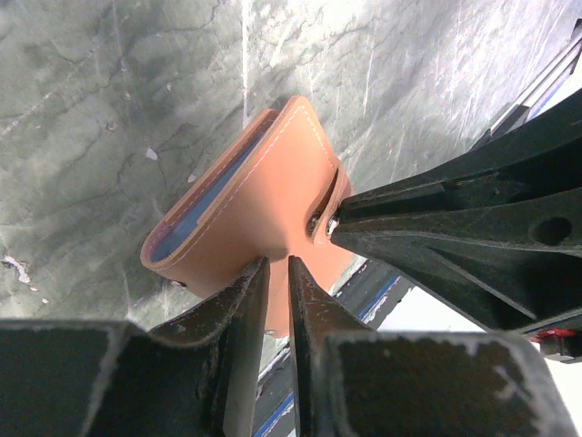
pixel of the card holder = (259,196)
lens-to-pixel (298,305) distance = 9.3 cm
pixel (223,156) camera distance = 12.8 cm
